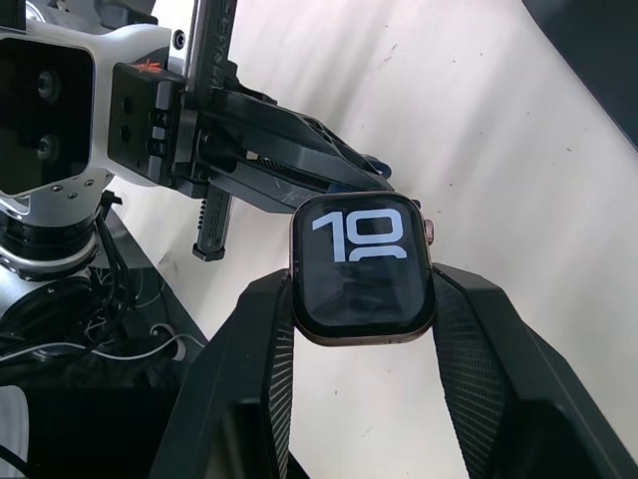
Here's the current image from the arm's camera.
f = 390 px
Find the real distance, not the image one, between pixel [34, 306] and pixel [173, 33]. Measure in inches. approx 8.9 inches
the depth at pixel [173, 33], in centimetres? 14.5 centimetres.
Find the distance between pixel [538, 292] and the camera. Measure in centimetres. The depth is 15.2 centimetres.
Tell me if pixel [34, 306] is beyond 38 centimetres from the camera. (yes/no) No
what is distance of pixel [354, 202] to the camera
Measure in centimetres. About 10.2 centimetres from the camera.
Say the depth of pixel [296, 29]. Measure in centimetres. 30.1 centimetres.
